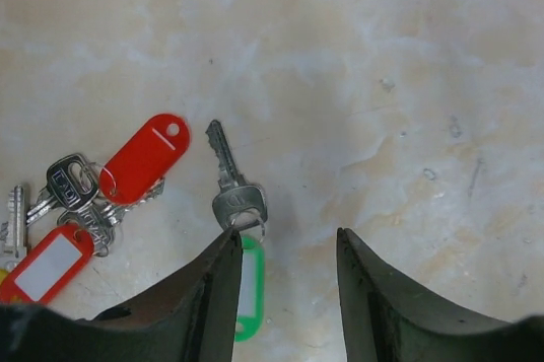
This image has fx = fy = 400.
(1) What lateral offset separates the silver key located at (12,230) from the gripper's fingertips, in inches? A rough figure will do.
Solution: left: 5 in
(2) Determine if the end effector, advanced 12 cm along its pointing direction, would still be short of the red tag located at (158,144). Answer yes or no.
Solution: no
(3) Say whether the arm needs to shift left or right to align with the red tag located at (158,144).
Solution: left
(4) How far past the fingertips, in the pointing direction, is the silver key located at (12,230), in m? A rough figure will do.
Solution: ~0.02 m
